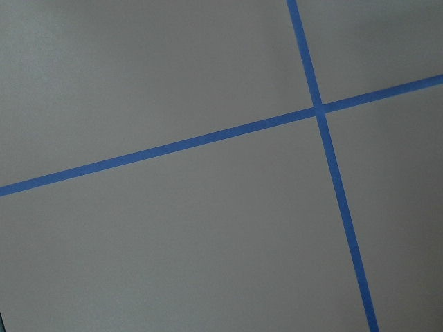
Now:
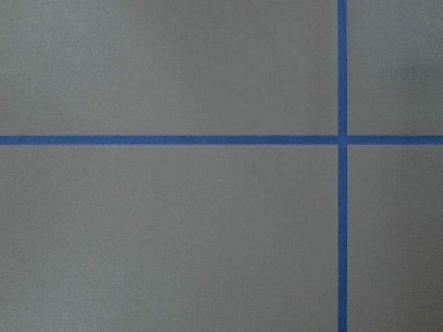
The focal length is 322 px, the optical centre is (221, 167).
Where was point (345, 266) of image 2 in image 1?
[352, 233]
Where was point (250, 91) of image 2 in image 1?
[216, 86]
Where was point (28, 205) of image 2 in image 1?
[29, 251]
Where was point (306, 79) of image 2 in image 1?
[268, 60]
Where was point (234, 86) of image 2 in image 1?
[200, 85]
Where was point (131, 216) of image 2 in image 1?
[131, 236]
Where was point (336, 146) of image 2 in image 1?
[315, 118]
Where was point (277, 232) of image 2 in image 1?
[278, 217]
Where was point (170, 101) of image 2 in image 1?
[141, 115]
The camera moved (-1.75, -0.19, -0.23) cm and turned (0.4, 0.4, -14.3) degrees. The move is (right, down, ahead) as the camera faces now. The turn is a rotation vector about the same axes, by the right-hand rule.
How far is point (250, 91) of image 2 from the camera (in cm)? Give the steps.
In image 1: (216, 86)
Lens distortion: small
Corrected for the turn = (216, 86) rotated by (-0.4, -0.4, 14.3) degrees = (234, 89)
Parallax in x = 234 − 250 = -16 px
Pixels from centre = 234 − 221 = 13 px
Depth = (focal length × move right − pixels from centre × move ahead) ÷ parallax = (322 × (-1.75) − 13 × (-0.23)) ÷ (-16) = (-563.5 − (-2.99)) ÷ (-16) = -560.51 ÷ (-16) = 35.0 cm
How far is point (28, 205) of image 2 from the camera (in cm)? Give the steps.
In image 1: (29, 251)
Lens distortion: small
Corrected for the turn = (29, 251) rotated by (-0.4, -0.4, 14.3) degrees = (11, 203)
Parallax in x = 11 − 28 = -17 px
Pixels from centre = 11 − 221 = -210 px
Depth = (focal length × move right − pixels from centre × move ahead) ÷ parallax = (322 × (-1.75) − (-210) × (-0.23)) ÷ (-17) = (-563.5 − 48.3) ÷ (-17) = -611.8 ÷ (-17) = 36.0 cm
